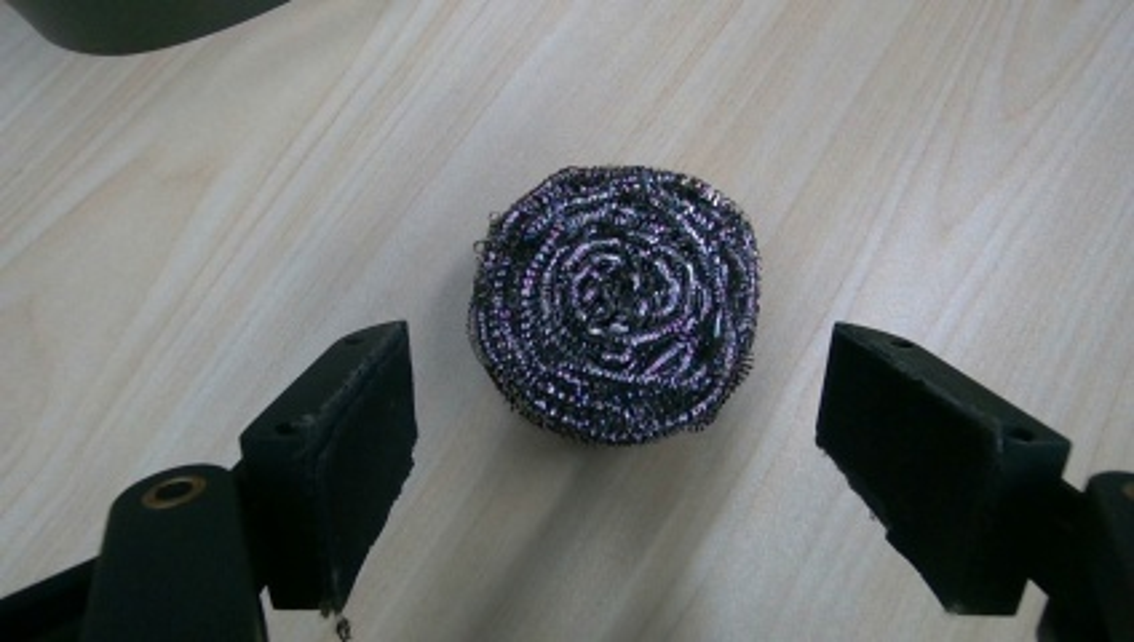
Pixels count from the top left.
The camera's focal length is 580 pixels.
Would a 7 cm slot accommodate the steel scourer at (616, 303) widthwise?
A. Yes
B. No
A
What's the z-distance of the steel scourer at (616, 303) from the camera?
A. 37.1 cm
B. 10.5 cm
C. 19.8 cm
B
